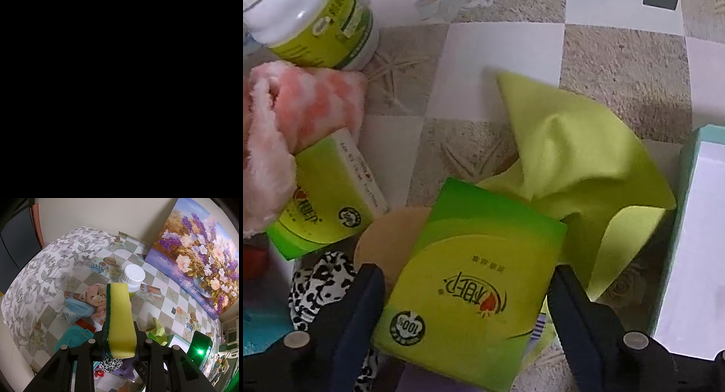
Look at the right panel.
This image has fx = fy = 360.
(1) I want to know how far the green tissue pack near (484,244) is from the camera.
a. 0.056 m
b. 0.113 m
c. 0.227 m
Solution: b. 0.113 m
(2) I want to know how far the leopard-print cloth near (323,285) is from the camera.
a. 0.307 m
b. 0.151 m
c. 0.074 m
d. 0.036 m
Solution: b. 0.151 m
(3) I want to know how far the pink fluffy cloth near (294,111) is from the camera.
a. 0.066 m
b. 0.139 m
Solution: b. 0.139 m
